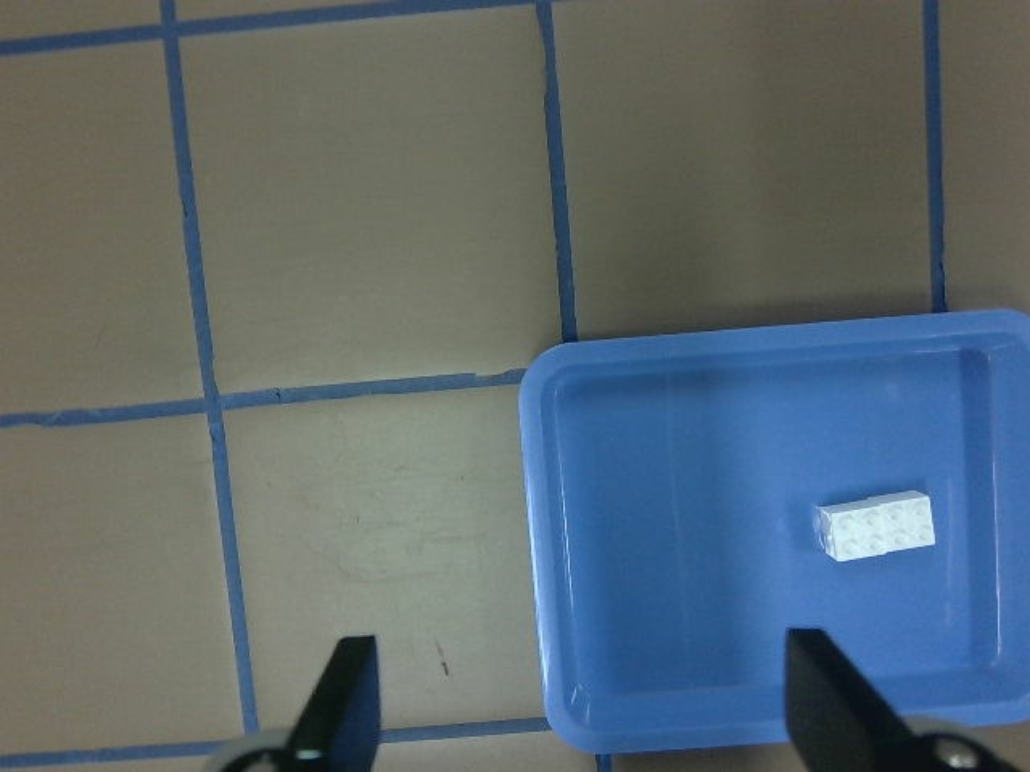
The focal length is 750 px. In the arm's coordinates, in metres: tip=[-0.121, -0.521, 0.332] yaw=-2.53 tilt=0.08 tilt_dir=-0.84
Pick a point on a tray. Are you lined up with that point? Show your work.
Tray: at (684, 454)
Where the gripper would land: (549, 464)
Gap right in the image ≈ 0.090 m
Gap up in the image ≈ 0.001 m
Image right, in the arm's axes = (cos(yaw), sin(yaw)) = (cos(-2.53), sin(-2.53)) = (-0.819, -0.574)
Image up, in the arm's axes = (-sin(yaw), cos(yaw)) = (0.574, -0.819)
Move = gap right * image right + gap up * image up = 0.090 * (-0.819, -0.574) + 0.001 * (0.574, -0.819) = (-0.073, -0.052) m
Target = tip + move = (-0.121, -0.521) + (-0.073, -0.052) = (-0.194, -0.573) m
Length of the move = sqrt((-0.073)^2 + (-0.052)^2) = 0.090 m
Lined up (within 0.02 m)? 0.090 >= 0.02, so no
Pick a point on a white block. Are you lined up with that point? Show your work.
White block: at (895, 521)
Where the gripper would land: (549, 464)
Gap right in the image ≈ 0.219 m
Gap up in the image ≈ -0.043 m
Image right, in the arm's axes = (cos(yaw), sin(yaw)) = (cos(-2.53), sin(-2.53)) = (-0.819, -0.574)
Image up, in the arm's axes = (-sin(yaw), cos(yaw)) = (0.574, -0.819)
Move = gap right * image right + gap up * image up = 0.219 * (-0.819, -0.574) + (-0.043) * (0.574, -0.819) = (-0.204, -0.090) m
Target = tip + move = (-0.121, -0.521) + (-0.204, -0.090) = (-0.325, -0.611) m
Length of the move = sqrt((-0.204)^2 + (-0.090)^2) = 0.223 m
Lined up (within 0.02 m)? 0.223 >= 0.02, so no
